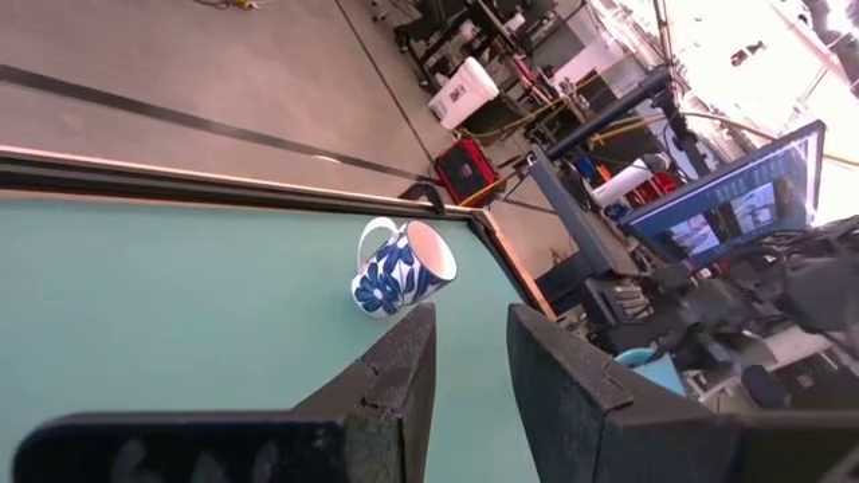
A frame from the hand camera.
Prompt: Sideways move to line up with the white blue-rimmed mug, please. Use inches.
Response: left: 1.4 inches

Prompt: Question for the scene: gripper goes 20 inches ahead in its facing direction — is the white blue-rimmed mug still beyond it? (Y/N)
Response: N

